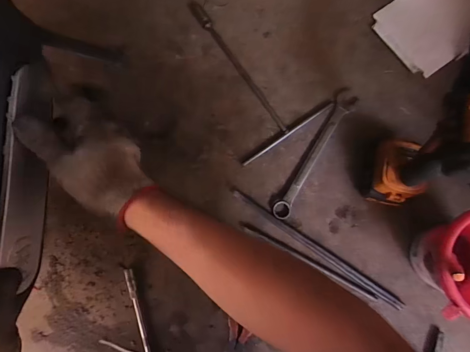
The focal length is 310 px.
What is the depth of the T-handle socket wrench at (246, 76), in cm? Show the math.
Edges: (190, 1), (246, 165)
True size parallel to the image plane ≈ 31.6 cm
Size in pixels = sqrt((246 - 190)^2 + (165 - 1)^2) = 173 px
Distance = focal length * true size / size in pixels = 310 * 31.6 / 173 = 56.6 cm
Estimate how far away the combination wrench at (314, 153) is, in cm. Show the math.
Edges: (350, 90), (277, 217)
True size parallel to the image plane ≈ 25.6 cm
Size in pixels = sqrt((350 - 277)^2 + (217 - 90)^2) = 146 px
Distance = focal length * true size / size in pixels = 310 * 25.6 / 146 = 54.4 cm
